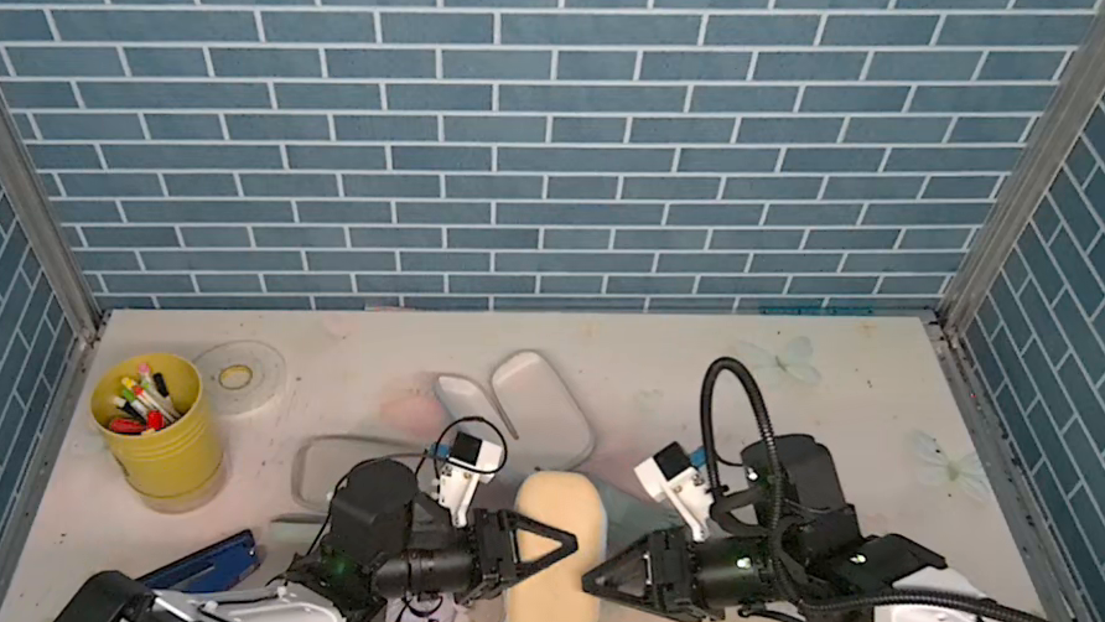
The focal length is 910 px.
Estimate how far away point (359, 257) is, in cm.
120.1
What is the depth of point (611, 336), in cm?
123.4
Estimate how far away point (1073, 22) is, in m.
0.956
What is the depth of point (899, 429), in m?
1.128
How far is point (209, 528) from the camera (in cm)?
104.2
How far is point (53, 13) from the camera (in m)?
0.944
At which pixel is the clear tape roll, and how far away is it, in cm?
(239, 378), 116.5 cm
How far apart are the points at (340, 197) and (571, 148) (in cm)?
29.0
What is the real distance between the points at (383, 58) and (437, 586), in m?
0.570
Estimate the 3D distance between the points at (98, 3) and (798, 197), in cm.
82.5
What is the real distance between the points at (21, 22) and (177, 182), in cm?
23.2
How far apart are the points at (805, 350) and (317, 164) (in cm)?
67.3
